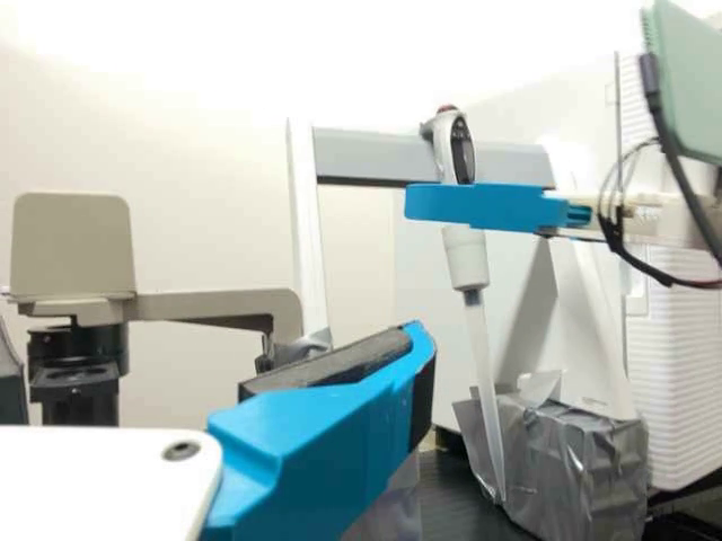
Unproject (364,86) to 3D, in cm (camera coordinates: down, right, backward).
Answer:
(-43.9, 0.9, -117.2)

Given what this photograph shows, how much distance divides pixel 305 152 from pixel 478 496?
0.417 metres

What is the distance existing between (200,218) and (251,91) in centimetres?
30.1

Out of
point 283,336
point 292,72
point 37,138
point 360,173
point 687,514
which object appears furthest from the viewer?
point 292,72

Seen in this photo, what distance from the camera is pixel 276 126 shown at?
3.611ft

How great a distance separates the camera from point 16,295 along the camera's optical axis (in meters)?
0.297

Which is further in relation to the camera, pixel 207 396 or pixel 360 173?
pixel 207 396

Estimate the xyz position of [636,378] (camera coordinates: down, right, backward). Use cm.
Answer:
(10.4, 26.5, -48.0)

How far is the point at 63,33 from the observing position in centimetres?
97.0

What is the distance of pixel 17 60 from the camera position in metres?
0.940

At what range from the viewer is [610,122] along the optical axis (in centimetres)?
49.7

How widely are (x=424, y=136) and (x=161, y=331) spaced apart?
2.501 ft

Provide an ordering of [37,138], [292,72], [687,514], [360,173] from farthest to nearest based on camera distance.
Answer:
[292,72] > [37,138] > [687,514] > [360,173]

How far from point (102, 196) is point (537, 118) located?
0.454m

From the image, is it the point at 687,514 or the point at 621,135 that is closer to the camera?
the point at 621,135

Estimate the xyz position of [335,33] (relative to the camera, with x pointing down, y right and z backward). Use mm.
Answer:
(-555, -59, -1155)

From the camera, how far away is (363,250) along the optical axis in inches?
45.88

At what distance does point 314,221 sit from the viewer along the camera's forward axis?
1.288 ft

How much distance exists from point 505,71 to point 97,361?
3.544 feet

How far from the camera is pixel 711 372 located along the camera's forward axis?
1.676 feet

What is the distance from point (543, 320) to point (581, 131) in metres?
0.205

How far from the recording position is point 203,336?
40.89 inches

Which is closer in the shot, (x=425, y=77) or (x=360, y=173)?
(x=360, y=173)
